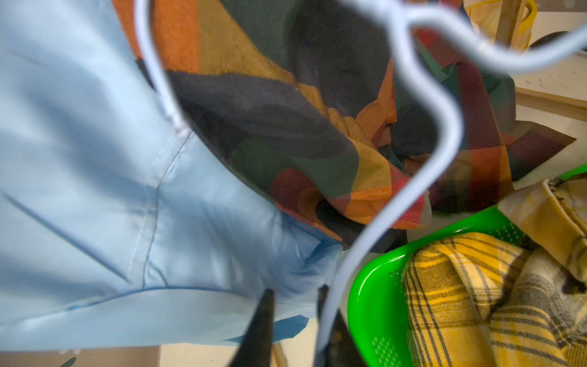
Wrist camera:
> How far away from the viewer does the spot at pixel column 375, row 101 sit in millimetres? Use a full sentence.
From the viewpoint of this photo, the spot at pixel column 375, row 101 is 205 millimeters away.
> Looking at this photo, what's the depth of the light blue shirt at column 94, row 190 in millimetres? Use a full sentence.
Seen from the camera, the light blue shirt at column 94, row 190 lies at a depth of 88 millimeters.
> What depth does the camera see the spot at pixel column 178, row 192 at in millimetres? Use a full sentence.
Seen from the camera, the spot at pixel column 178, row 192 lies at a depth of 127 millimeters.
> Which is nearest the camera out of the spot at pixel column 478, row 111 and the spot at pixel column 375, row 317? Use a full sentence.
Of the spot at pixel column 478, row 111 and the spot at pixel column 375, row 317, the one in front from the camera's view is the spot at pixel column 375, row 317.
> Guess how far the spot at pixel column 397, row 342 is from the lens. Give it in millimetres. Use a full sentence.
The depth of the spot at pixel column 397, row 342 is 250 millimeters.
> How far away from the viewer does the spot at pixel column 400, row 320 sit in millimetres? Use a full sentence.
The z-distance from the camera to the spot at pixel column 400, row 320 is 255 millimeters.
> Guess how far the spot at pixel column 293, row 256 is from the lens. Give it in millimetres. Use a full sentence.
Measured from the camera, the spot at pixel column 293, row 256 is 249 millimeters away.
